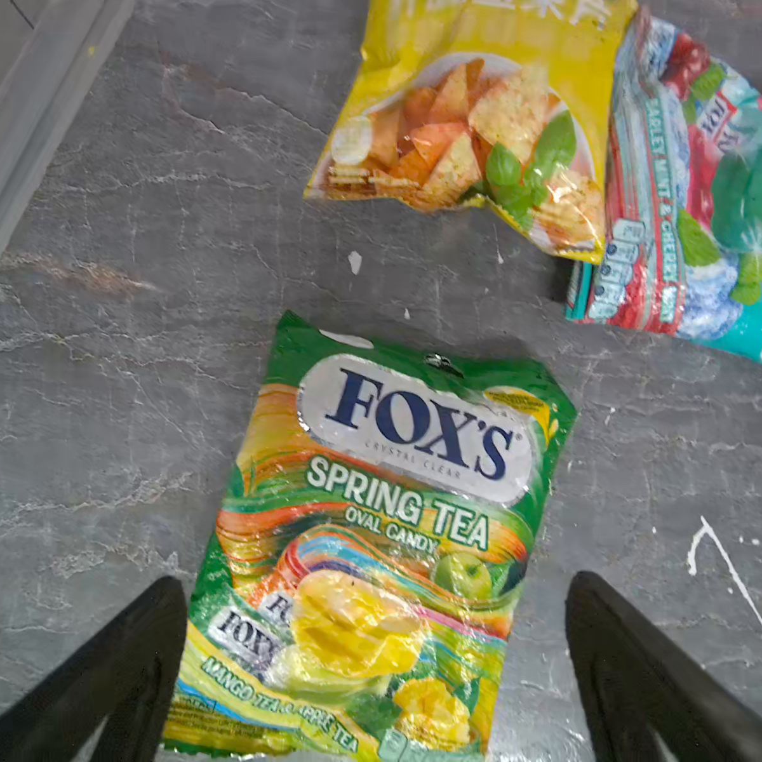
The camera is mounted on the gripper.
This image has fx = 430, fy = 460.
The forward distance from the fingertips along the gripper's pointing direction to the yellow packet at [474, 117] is 5 in.
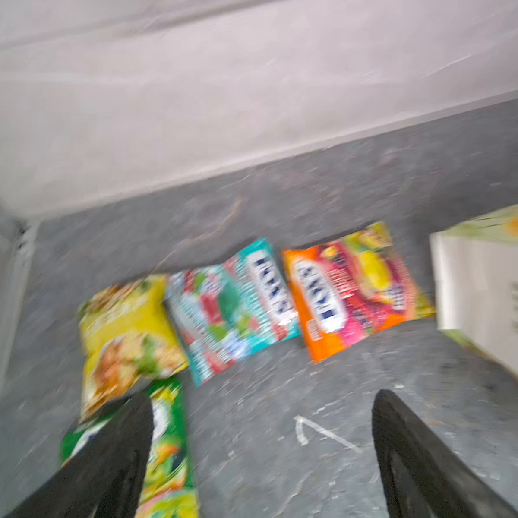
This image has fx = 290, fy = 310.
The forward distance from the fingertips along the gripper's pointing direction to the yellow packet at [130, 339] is 7 in.
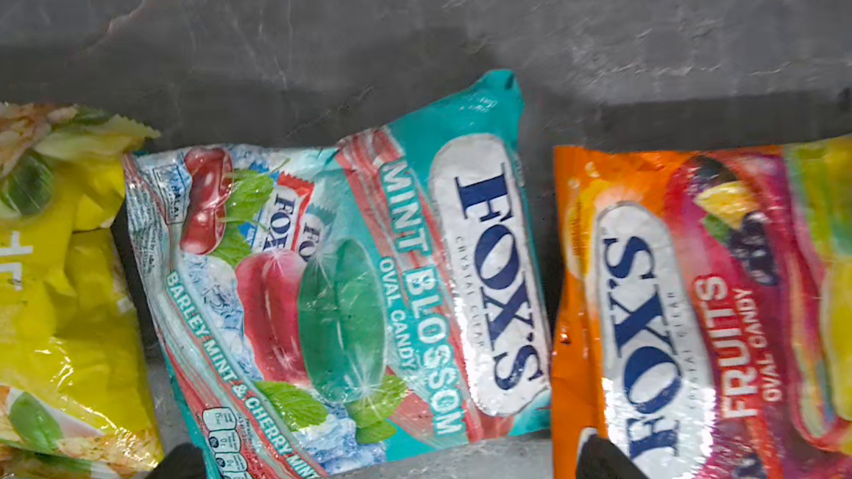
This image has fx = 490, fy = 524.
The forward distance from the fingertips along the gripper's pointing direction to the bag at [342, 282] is 3 in.
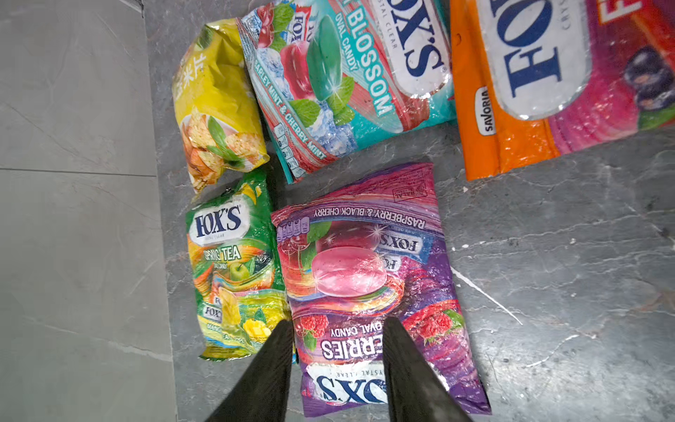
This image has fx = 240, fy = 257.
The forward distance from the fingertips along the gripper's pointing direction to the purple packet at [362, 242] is 3 in.
